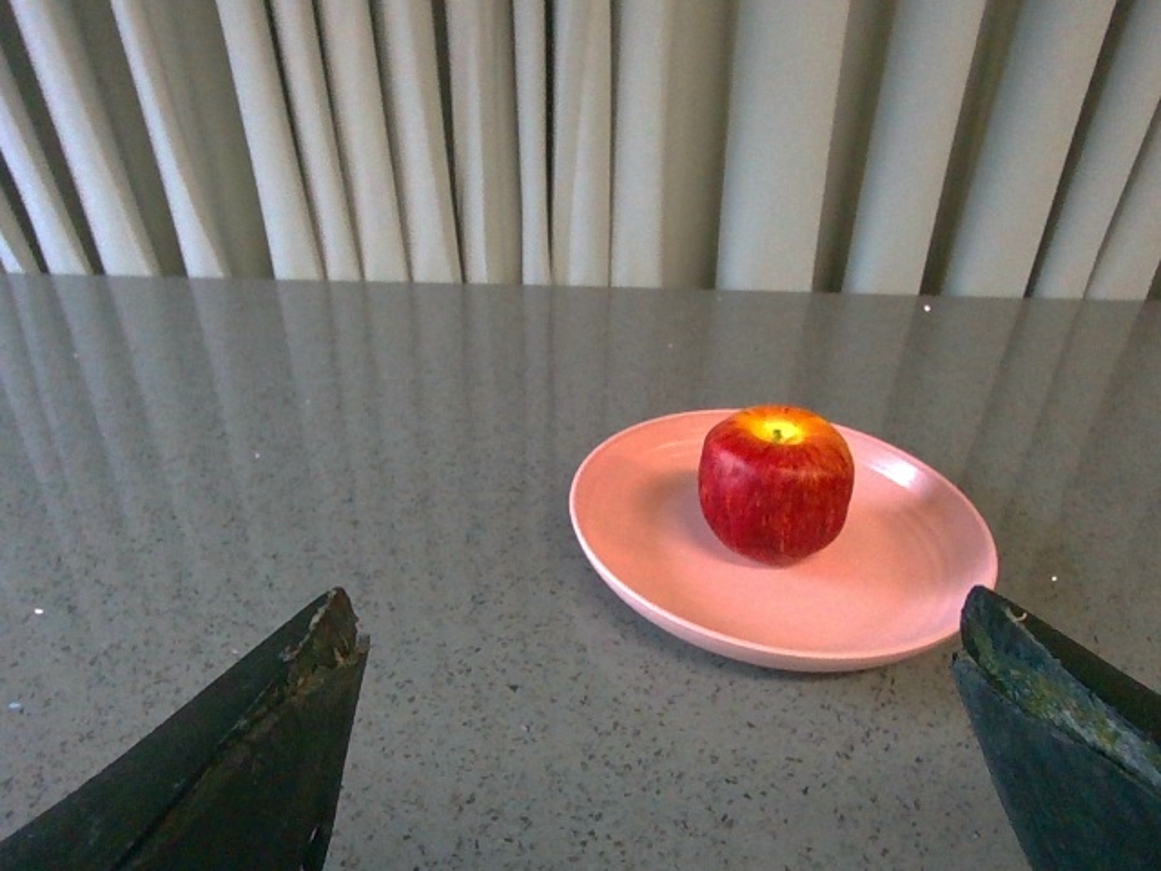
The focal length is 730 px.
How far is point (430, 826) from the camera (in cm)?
23.1
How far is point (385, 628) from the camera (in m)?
0.309
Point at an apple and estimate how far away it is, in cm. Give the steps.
Position in the image: (775, 479)
Edge pixels: (775, 405), (775, 565)
Size in the image = 565 - 405 = 160 px
True size ≈ 7.4 cm
Depth = focal length * true size / size in the image = 730 * 7.4 / 160 = 33.8 cm
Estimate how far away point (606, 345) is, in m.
0.598
